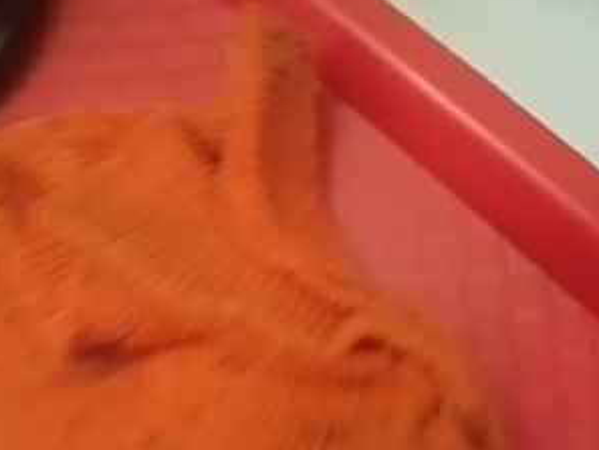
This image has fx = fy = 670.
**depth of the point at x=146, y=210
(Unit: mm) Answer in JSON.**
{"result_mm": 118}

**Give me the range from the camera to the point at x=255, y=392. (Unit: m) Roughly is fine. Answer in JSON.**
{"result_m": 0.11}

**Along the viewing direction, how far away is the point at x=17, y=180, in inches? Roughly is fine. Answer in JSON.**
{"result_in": 5}

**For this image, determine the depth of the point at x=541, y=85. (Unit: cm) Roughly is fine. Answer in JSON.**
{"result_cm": 15}

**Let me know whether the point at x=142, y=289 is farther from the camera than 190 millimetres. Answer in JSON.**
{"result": false}

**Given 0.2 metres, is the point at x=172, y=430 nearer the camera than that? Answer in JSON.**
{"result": true}

